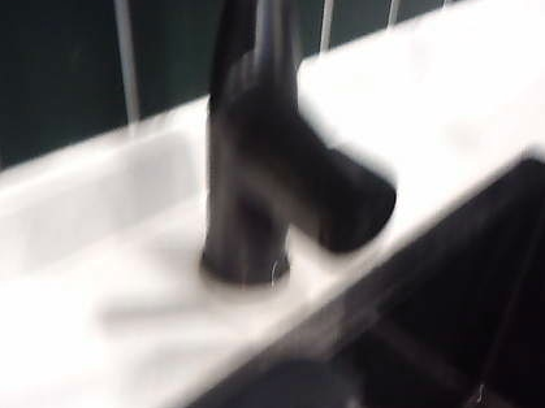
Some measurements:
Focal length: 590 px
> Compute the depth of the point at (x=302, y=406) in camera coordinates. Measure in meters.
0.238 m.
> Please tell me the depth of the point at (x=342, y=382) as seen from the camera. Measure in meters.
0.249 m.
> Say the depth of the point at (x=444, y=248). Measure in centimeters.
32.9 cm.
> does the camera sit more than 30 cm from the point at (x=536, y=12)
Yes.
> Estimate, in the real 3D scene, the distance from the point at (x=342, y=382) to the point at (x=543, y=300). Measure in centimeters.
24.9 cm.
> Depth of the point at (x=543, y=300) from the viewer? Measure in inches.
17.0 in.
